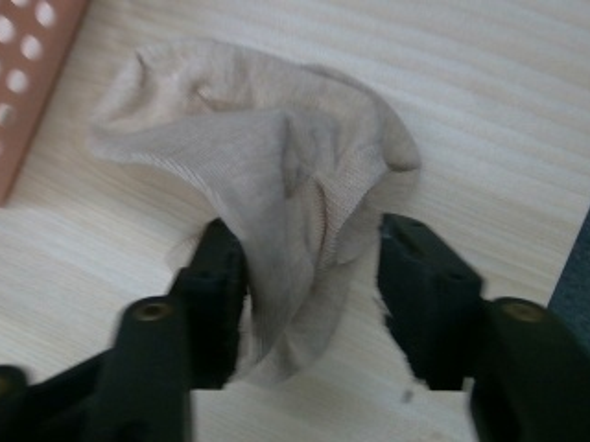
Prompt: How far into the scene is pixel (295, 100), counting from the camera?
Response: approximately 16.5 cm

Prompt: How far into the scene is pixel (520, 229), counting from the camera?
Response: approximately 17.0 cm

Prompt: How far into the scene is pixel (294, 190), counting from the camera?
Response: approximately 13.6 cm

Prompt: How far into the scene is pixel (139, 166), counting from the camera?
Response: approximately 17.9 cm

Prompt: How far into the scene is pixel (283, 113), counting from the camera?
Response: approximately 14.5 cm

Prompt: How far into the scene is pixel (365, 122), counting from the camera?
Response: approximately 15.5 cm

Prompt: Need depth of pixel (207, 61) from the camera.
Response: approximately 16.4 cm

